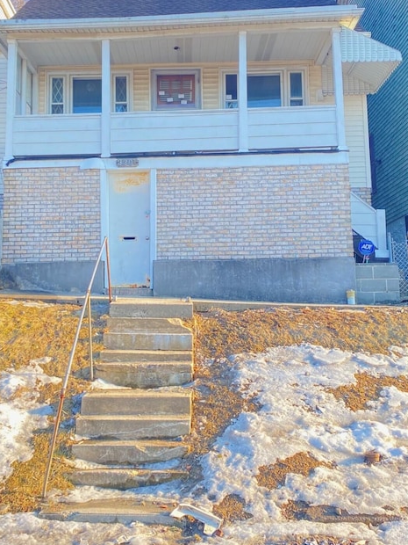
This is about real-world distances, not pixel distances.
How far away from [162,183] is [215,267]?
72.1 inches

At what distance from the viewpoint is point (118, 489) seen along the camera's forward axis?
19.4 feet

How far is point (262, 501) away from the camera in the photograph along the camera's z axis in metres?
5.53

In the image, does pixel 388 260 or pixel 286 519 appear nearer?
pixel 286 519

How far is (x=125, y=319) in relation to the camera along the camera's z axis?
8491 millimetres

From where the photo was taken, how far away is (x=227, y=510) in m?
5.44

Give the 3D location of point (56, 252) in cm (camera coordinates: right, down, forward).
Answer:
(-264, -35, 1161)

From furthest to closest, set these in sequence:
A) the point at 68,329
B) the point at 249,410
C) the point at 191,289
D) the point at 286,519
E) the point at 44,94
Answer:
1. the point at 44,94
2. the point at 191,289
3. the point at 68,329
4. the point at 249,410
5. the point at 286,519

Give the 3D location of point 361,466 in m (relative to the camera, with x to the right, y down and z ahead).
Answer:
(1.40, 1.71, 5.96)

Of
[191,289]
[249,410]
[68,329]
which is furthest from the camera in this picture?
[191,289]

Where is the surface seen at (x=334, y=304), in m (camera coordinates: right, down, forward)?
(2.09, 0.51, 10.57)

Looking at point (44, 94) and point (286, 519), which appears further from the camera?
point (44, 94)

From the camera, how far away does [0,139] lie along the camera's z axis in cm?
1411

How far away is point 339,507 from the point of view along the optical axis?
545 cm

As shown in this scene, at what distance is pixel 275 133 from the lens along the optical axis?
11.9 m

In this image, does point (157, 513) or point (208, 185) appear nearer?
point (157, 513)

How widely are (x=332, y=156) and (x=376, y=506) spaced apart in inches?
292

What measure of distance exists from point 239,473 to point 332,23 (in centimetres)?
889

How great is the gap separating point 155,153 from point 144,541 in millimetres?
8014

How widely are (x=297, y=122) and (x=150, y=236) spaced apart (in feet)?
11.1

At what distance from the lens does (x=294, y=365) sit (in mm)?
7740

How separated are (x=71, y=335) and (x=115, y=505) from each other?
307 cm

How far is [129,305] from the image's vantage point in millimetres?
8716
